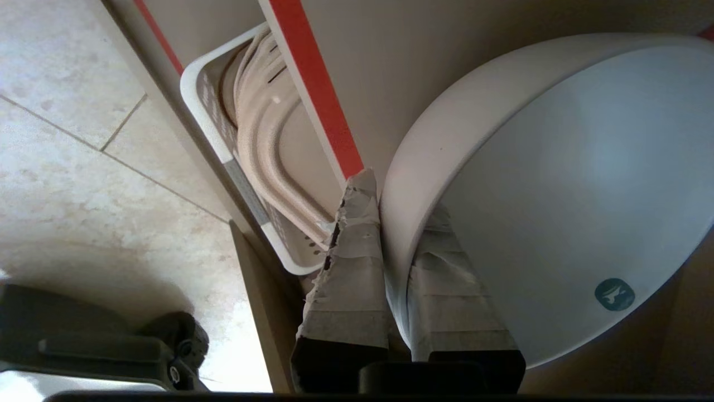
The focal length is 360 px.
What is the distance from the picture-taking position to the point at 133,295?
66.2cm

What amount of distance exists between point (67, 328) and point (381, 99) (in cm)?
57.1

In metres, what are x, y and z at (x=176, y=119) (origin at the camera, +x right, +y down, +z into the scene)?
(-0.230, -0.111, 0.464)

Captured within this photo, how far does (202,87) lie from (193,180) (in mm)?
346

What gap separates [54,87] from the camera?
0.491 meters

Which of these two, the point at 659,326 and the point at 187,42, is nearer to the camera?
the point at 659,326

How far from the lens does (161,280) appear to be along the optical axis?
672mm

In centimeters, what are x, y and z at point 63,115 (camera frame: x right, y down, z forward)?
(-41.2, -12.6, 50.8)

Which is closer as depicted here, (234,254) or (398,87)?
(398,87)

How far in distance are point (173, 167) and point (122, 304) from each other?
282mm

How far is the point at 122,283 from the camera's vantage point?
645 mm

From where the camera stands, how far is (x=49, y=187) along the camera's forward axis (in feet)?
1.765

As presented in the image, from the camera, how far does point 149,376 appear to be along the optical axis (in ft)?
1.508

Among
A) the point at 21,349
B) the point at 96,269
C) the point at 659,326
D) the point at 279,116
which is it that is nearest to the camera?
the point at 279,116

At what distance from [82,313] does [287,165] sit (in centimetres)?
52.6

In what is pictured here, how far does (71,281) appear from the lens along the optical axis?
607 mm

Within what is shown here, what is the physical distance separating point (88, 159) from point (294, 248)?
1.208 ft

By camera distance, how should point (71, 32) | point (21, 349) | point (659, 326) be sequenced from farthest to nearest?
point (71, 32), point (21, 349), point (659, 326)

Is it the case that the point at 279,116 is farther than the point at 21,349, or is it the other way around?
the point at 21,349

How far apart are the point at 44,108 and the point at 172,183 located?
192 millimetres

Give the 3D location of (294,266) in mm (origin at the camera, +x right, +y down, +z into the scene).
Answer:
(-71, 71, 427)

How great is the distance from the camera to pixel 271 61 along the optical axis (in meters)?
0.224

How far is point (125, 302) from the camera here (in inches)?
26.08
